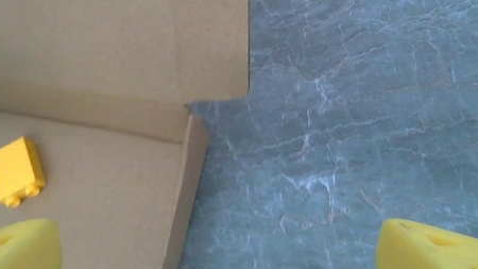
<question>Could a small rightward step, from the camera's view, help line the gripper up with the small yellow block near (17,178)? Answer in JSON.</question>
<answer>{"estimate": "no"}</answer>
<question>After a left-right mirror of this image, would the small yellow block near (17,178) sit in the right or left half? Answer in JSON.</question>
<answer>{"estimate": "right"}</answer>
